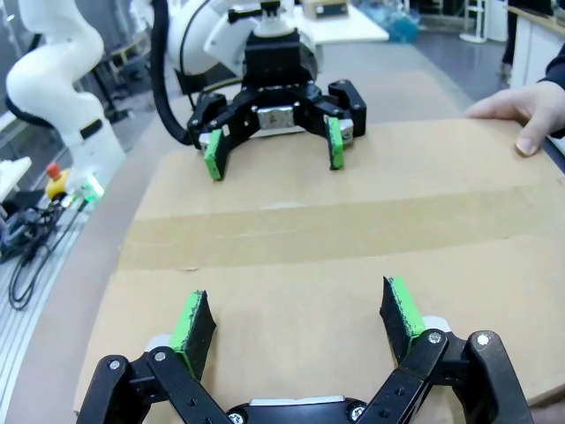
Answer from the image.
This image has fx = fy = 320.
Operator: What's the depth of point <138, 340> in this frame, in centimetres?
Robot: Point <138, 340> sits about 14.2 cm away.
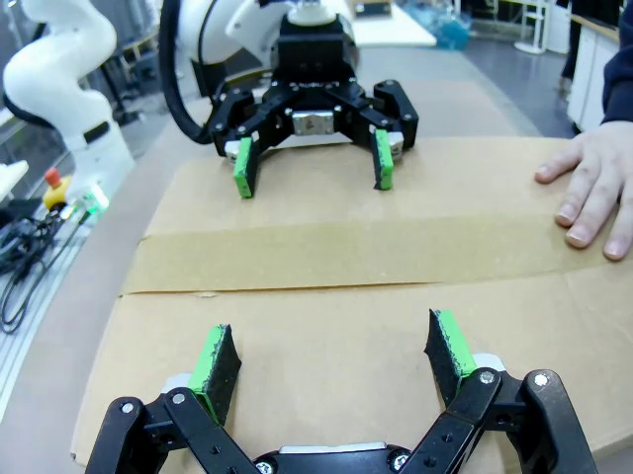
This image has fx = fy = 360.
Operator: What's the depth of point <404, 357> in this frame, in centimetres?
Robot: Point <404, 357> sits about 13.9 cm away.
